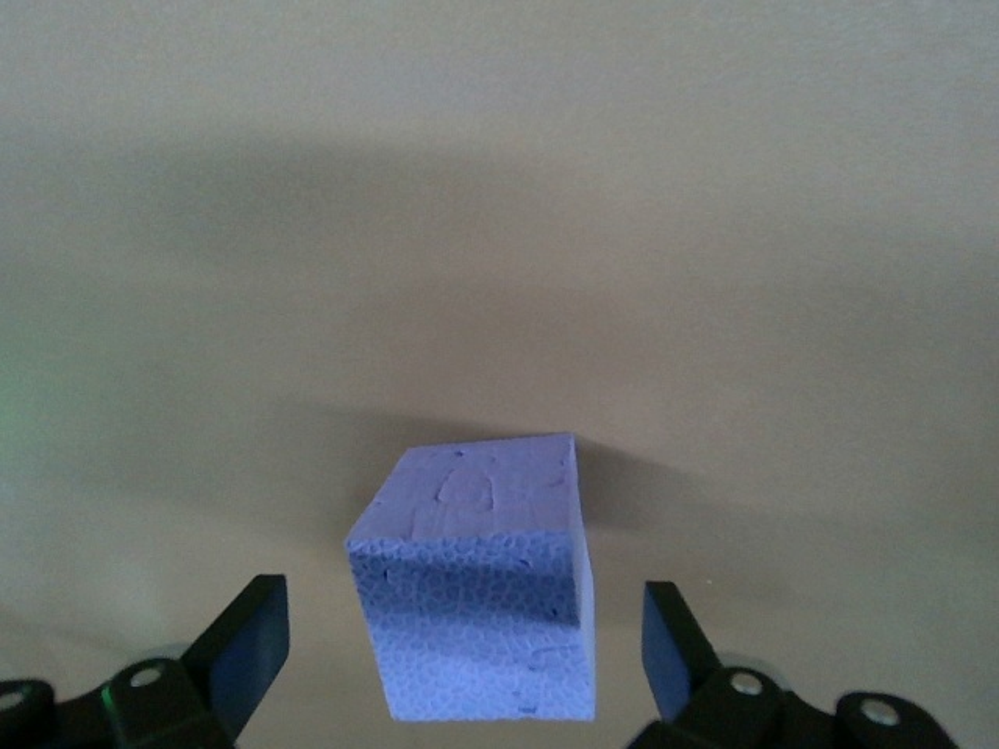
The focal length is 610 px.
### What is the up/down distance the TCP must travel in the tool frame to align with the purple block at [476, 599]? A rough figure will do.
Up by 0.01 metres

